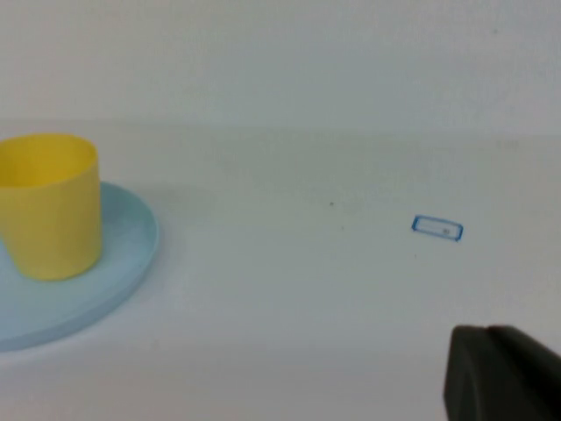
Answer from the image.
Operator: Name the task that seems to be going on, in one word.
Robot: Manipulation
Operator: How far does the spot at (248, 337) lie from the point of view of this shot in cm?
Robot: 31.5
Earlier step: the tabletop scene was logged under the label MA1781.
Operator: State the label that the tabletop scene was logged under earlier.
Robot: The scene was logged under the label MA1781.
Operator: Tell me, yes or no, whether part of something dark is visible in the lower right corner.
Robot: Yes, it is.
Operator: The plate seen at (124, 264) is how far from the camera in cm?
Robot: 35.5
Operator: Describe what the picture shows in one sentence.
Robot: A yellow cup sits on a light blue plate on a pale tabletop, with a small blue-outlined rectangle to the right and a dark gripper part at the lower right edge.
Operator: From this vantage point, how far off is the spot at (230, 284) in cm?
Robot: 34.8
